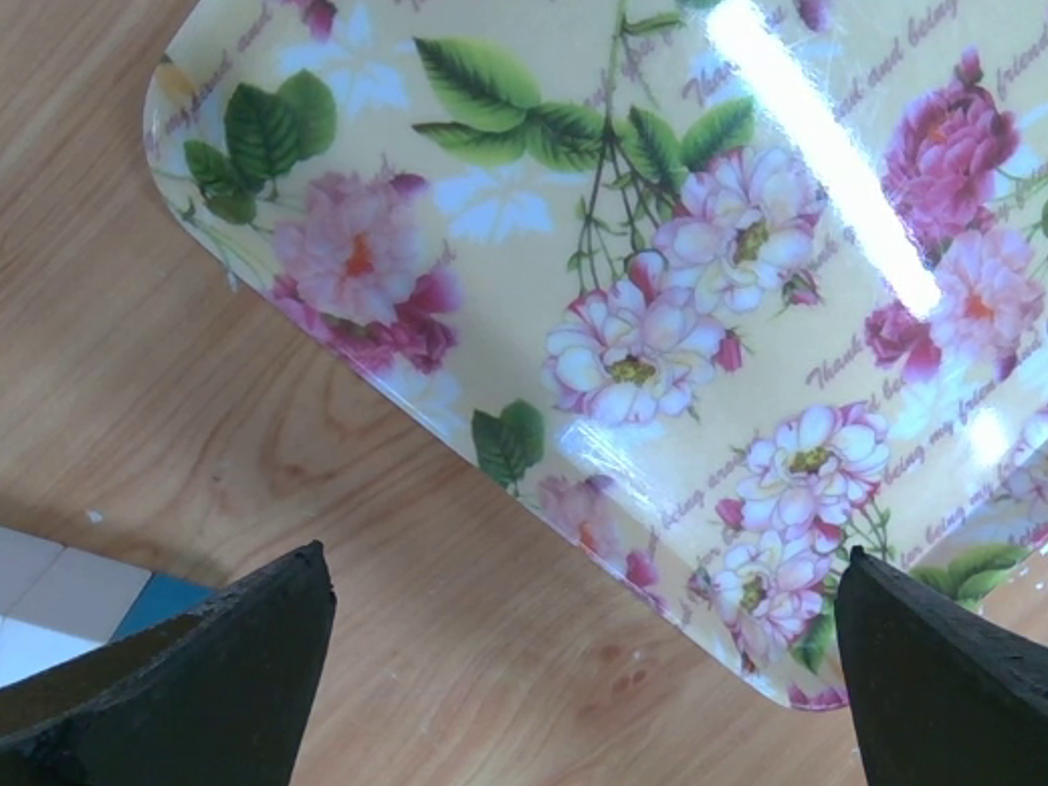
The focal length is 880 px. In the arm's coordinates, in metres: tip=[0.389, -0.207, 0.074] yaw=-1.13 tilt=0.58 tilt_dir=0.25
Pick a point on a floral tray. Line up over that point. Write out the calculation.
Floral tray: pixel (798, 253)
Where the gripper would land: (555, 469)
Error right in the picture ≈ 0.054 m
Error up in the picture ≈ 0.047 m
Picture right, in the arm's axes = (cos(yaw), sin(yaw)) = (cos(-1.13), sin(-1.13)) = (0.427, -0.904)
Picture up, in the arm's axes = (-sin(yaw), cos(yaw)) = (0.904, 0.427)
Move = error right × picture right + error up × picture up = 0.054 × (0.427, -0.904) + 0.047 × (0.904, 0.427) = (0.066, -0.029) m
Goal = tip + move = (0.389, -0.207) + (0.066, -0.029) = (0.455, -0.236) m
Distance to move = √(0.066² + (-0.029)²) = 0.072 m
Lined up already (within 0.02 m)? 0.072 ≥ 0.02, so no
